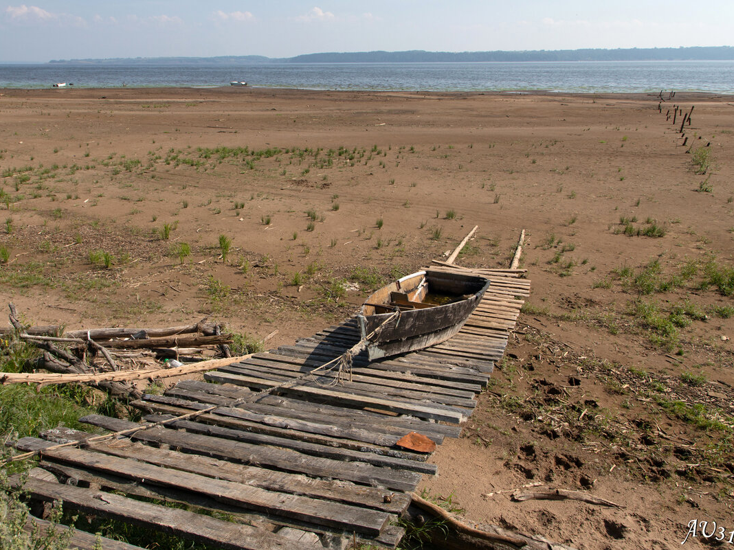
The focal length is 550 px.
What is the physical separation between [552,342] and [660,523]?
370cm

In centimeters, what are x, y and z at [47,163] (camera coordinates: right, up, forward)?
(-1138, 397, 1938)

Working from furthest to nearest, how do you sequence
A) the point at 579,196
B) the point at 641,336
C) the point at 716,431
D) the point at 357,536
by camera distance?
the point at 579,196, the point at 641,336, the point at 716,431, the point at 357,536

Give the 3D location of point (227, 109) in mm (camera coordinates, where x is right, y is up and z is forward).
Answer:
(-9988, 11883, 39275)

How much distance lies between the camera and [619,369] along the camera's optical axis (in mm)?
7693

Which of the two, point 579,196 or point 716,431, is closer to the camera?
point 716,431

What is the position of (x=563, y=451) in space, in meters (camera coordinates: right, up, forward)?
(2.11, -1.90, 5.96)

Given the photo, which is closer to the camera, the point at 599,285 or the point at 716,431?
the point at 716,431

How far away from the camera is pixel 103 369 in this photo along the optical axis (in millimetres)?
6744

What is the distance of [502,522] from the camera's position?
4955 millimetres

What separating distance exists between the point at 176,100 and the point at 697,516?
161 ft

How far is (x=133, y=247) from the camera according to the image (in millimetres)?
11892

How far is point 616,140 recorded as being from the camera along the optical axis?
25517 millimetres

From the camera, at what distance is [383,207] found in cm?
1534

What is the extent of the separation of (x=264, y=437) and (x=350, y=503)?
1145mm

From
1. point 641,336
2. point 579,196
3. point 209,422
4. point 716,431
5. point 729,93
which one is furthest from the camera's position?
point 729,93

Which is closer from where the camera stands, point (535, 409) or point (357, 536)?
point (357, 536)

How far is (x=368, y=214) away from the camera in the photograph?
579 inches

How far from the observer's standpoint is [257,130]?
1111 inches

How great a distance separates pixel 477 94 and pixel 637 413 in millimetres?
54859

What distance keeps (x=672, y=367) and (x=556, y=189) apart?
10.5 m

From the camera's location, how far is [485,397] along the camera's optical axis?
700 centimetres

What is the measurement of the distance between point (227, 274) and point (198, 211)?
447 cm
